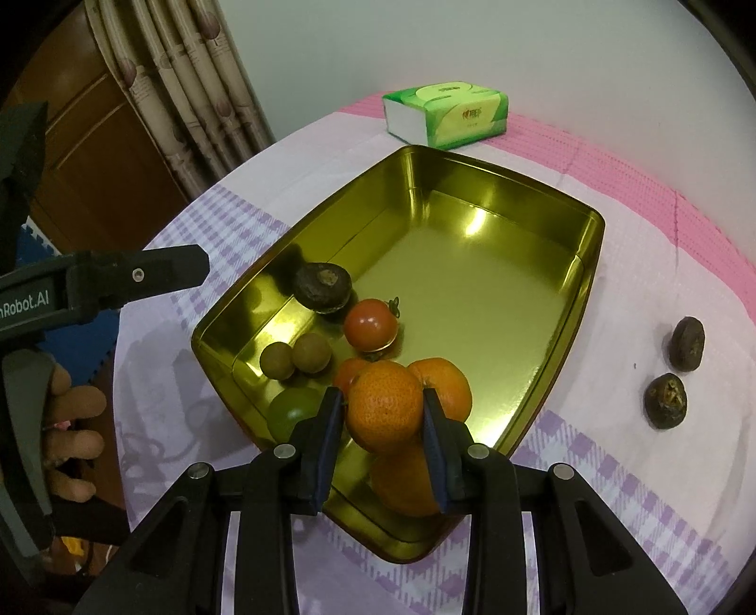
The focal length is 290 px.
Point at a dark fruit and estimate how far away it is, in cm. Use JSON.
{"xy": [321, 285], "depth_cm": 18.3}
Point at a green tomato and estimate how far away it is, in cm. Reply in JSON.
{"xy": [295, 404], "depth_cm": 14.0}
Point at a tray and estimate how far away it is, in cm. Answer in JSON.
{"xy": [489, 257], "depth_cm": 20.6}
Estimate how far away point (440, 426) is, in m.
0.092
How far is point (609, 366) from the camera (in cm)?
14.8
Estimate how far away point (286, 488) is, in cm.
6.7
